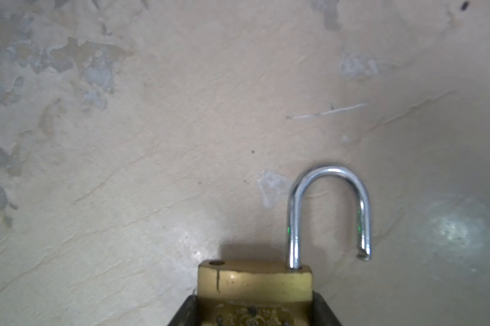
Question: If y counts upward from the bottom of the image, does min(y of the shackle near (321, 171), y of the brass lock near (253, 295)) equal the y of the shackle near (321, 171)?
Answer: no

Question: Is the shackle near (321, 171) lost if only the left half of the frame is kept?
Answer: yes

